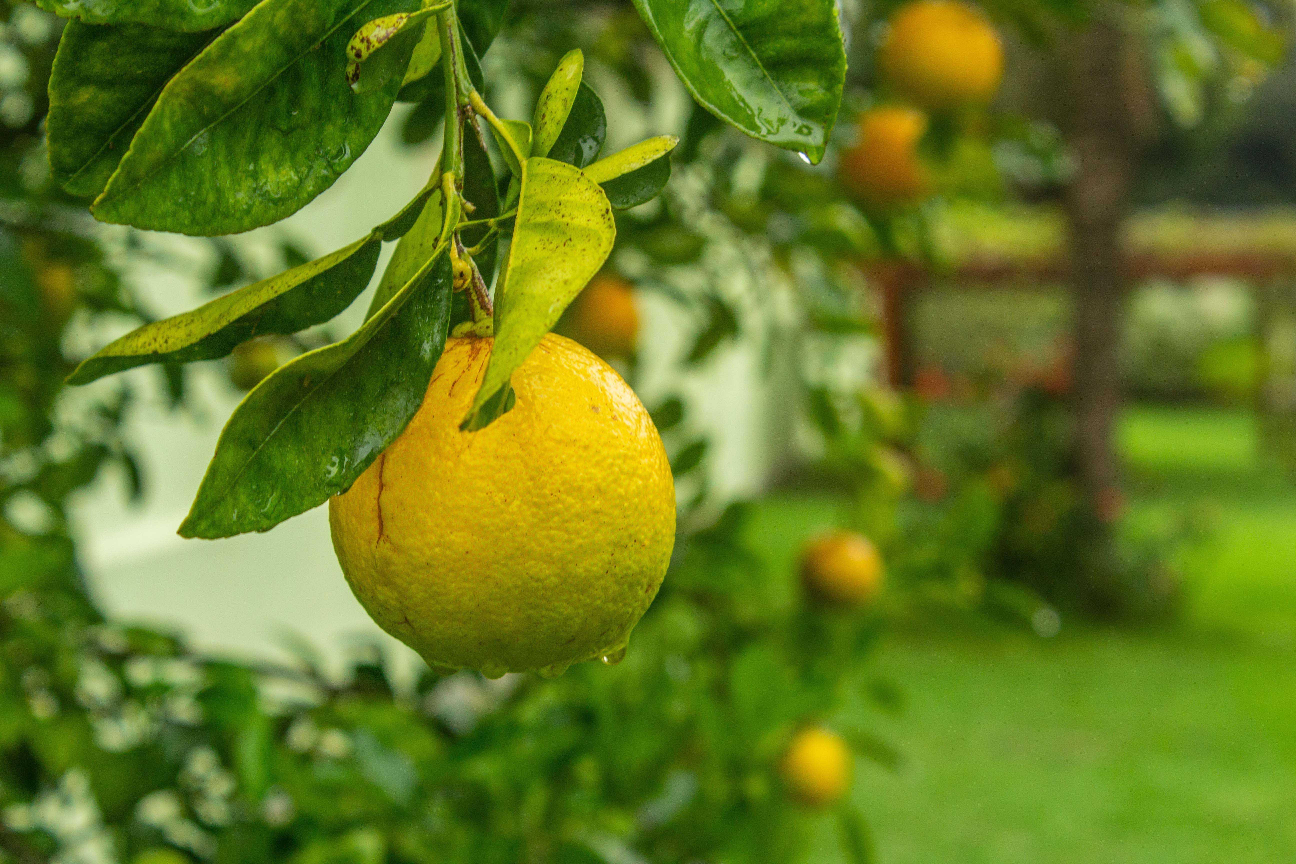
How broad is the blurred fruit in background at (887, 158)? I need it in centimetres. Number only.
6.3
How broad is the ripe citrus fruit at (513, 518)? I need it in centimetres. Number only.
8.2
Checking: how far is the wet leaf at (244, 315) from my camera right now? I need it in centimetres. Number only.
48.1
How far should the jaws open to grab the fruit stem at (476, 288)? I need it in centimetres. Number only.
0.5
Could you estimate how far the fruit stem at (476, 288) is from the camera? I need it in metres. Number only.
0.518
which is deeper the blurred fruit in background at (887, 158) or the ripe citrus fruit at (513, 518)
blurred fruit in background
